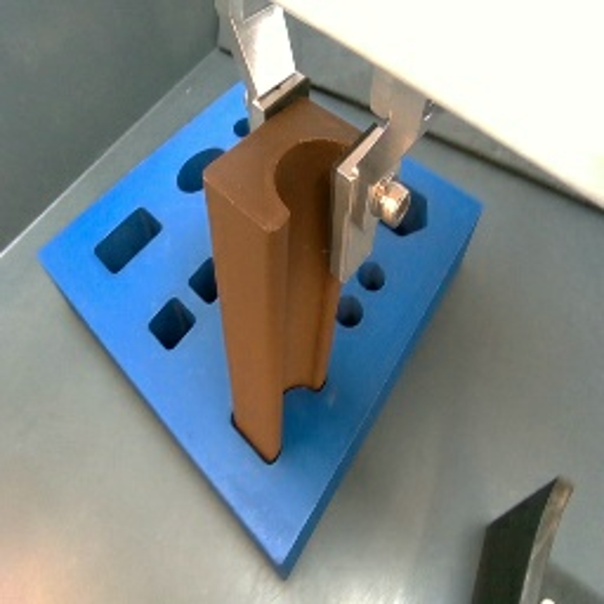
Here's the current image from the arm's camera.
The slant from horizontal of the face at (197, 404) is 5°.
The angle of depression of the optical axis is 54°.
